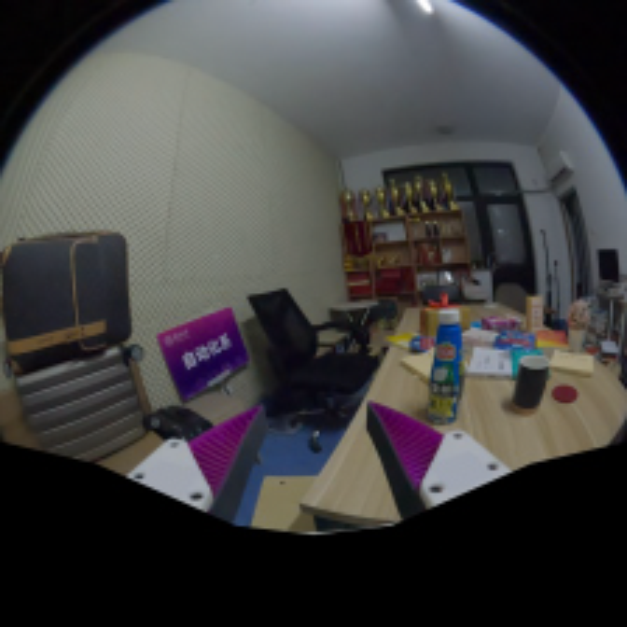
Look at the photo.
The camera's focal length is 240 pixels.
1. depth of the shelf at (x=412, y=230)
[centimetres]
322.4 centimetres.
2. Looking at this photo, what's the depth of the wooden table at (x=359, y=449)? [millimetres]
386 millimetres.
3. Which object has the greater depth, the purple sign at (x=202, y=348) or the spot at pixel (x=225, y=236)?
The spot at pixel (x=225, y=236).
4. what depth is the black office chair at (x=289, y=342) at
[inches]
64.4 inches.
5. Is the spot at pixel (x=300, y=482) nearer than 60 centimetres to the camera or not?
No.
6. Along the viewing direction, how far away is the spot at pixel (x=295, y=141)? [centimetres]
235.7 centimetres.
